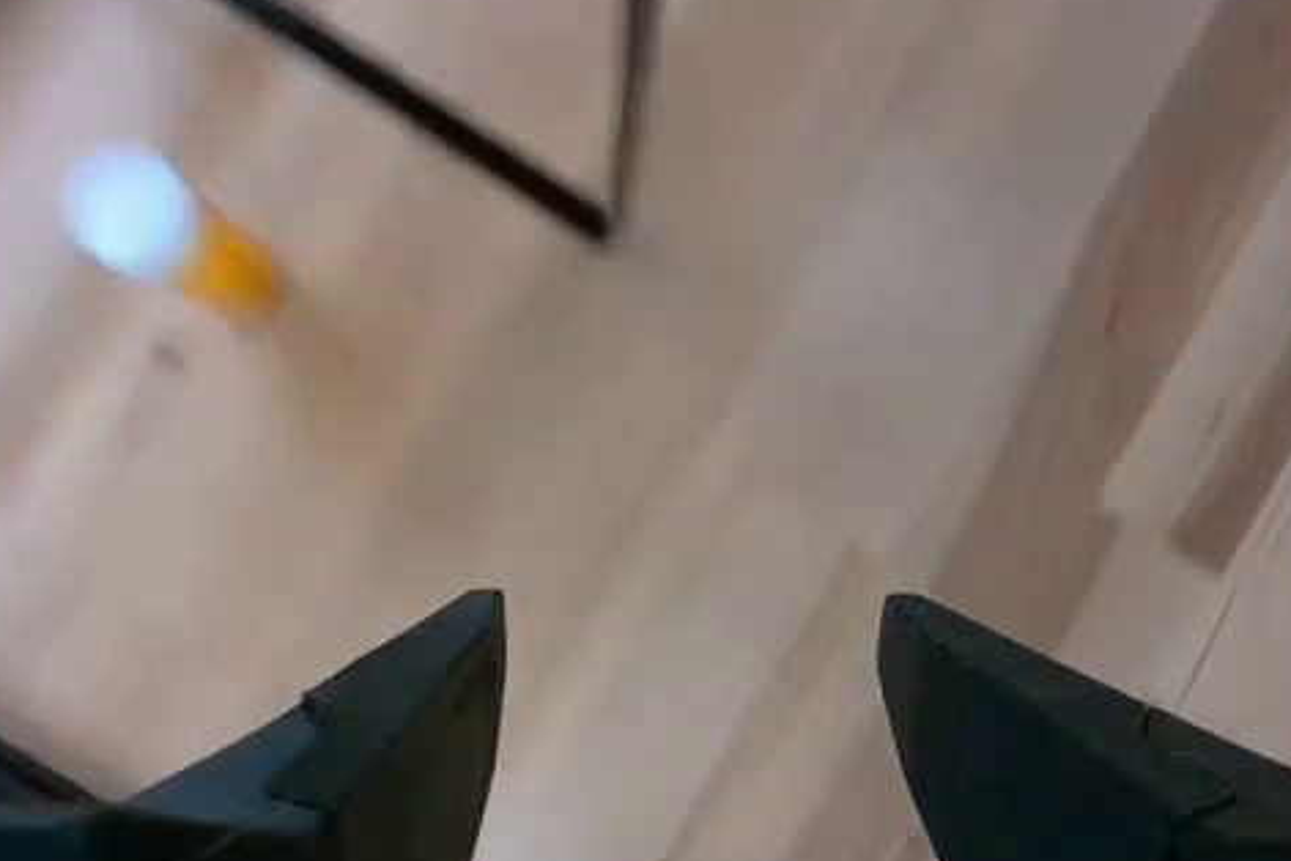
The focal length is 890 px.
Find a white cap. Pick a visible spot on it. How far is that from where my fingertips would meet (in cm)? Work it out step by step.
Where the fingertips would meet: at (710, 636), depth ≈ 11.0 cm
White cap: at (132, 212), depth ≈ 19.1 cm
Ahead = object depth - fingertip depth = 19.1 - 11.0 = 8.1 cm
Right of the fingertips ≈ -11.8 cm
Down from the fingertips ≈ -7.7 cm
Straight-line distance = sqrt(ahead^2 + right^2 + down^2) = sqrt(8.1^2 + (-11.8)^2 + (-7.7)^2) = 16.3 cm
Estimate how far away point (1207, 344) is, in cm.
27.1
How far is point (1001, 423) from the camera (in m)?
0.27
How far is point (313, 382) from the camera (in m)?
0.26
